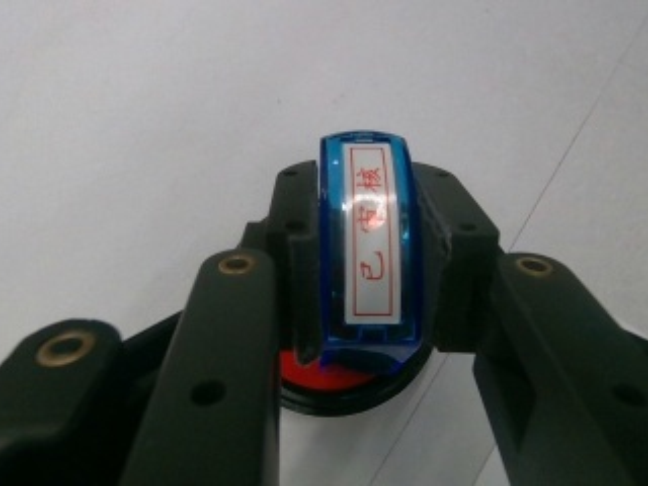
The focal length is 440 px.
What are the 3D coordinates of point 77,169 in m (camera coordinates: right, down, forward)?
(-0.096, -0.029, 0.172)

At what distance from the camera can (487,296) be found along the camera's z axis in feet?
0.277

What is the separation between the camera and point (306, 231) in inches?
3.43

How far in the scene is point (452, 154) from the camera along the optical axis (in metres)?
0.167

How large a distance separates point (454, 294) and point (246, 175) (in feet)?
0.341

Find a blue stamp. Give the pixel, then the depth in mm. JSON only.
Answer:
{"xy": [369, 244], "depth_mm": 98}

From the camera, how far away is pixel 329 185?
10.3cm

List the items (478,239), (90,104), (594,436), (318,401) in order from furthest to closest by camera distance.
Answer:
(90,104) → (318,401) → (478,239) → (594,436)

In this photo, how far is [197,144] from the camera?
174mm

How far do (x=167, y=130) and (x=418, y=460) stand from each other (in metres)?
0.150

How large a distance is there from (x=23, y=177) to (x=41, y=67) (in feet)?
0.181

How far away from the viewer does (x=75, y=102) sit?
184 mm

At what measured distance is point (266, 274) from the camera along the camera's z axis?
0.077 metres

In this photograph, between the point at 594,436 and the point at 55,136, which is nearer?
the point at 594,436

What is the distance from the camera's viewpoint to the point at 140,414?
2.60 inches

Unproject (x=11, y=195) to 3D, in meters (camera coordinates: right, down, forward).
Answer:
(-0.119, -0.018, 0.168)

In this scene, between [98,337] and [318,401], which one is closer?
[98,337]
